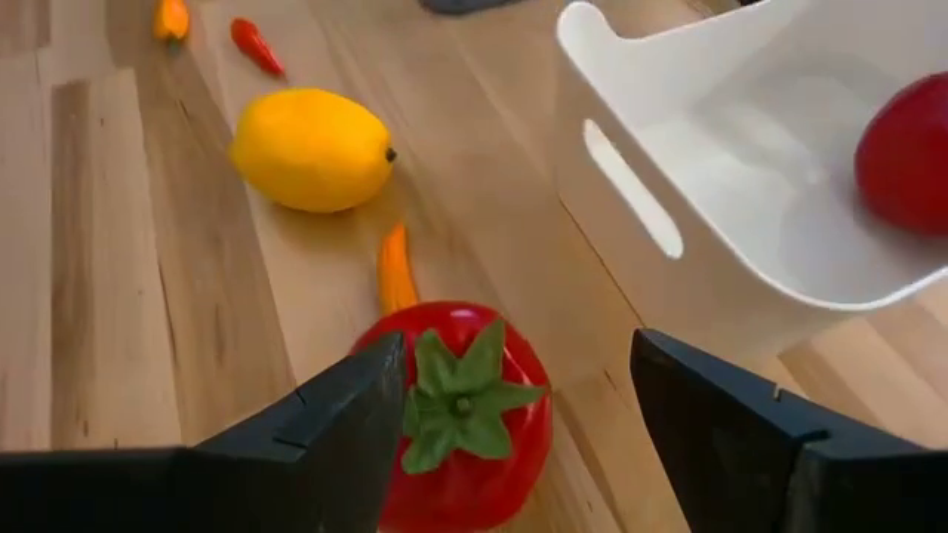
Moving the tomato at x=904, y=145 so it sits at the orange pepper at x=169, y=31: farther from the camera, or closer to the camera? Farther
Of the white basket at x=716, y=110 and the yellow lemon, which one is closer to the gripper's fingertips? The yellow lemon
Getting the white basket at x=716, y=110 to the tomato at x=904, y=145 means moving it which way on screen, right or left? Right
